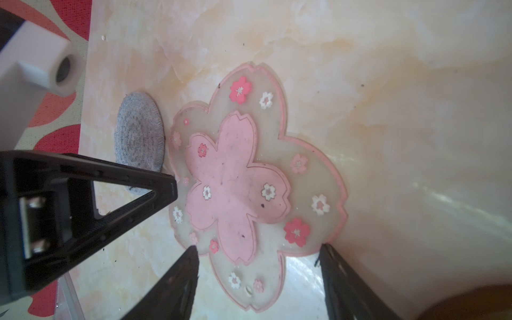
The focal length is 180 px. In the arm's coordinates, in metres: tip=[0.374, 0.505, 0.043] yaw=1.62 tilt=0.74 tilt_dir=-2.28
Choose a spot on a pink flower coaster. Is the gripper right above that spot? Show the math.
Pink flower coaster: pixel (262, 199)
Where the gripper would land: (274, 239)
Error right in the picture ≈ -0.009 m
Error up in the picture ≈ 0.022 m
Picture right, in the arm's axes = (cos(yaw), sin(yaw)) = (cos(1.62), sin(1.62)) = (-0.049, 0.999)
Picture up, in the arm's axes = (-sin(yaw), cos(yaw)) = (-0.999, -0.049)
Move = error right × picture right + error up × picture up = -0.009 × (-0.049, 0.999) + 0.022 × (-0.999, -0.049) = (-0.022, -0.010) m
Goal = tip + move = (0.374, 0.505) + (-0.022, -0.010) = (0.352, 0.495) m
Distance to move = √((-0.022)² + (-0.010)²) = 0.024 m
Lined up (within 0.02 m)? 0.024 ≥ 0.02, so no
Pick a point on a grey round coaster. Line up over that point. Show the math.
Grey round coaster: pixel (139, 137)
Where the gripper would land: (274, 239)
Error right in the picture ≈ -0.158 m
Error up in the picture ≈ 0.069 m
Picture right, in the arm's axes = (cos(yaw), sin(yaw)) = (cos(1.62), sin(1.62)) = (-0.049, 0.999)
Picture up, in the arm's axes = (-sin(yaw), cos(yaw)) = (-0.999, -0.049)
Move = error right × picture right + error up × picture up = -0.158 × (-0.049, 0.999) + 0.069 × (-0.999, -0.049) = (-0.061, -0.161) m
Goal = tip + move = (0.374, 0.505) + (-0.061, -0.161) = (0.313, 0.344) m
Distance to move = √((-0.061)² + (-0.161)²) = 0.172 m
Lined up before the move (within 0.02 m)? 0.172 ≥ 0.02, so no
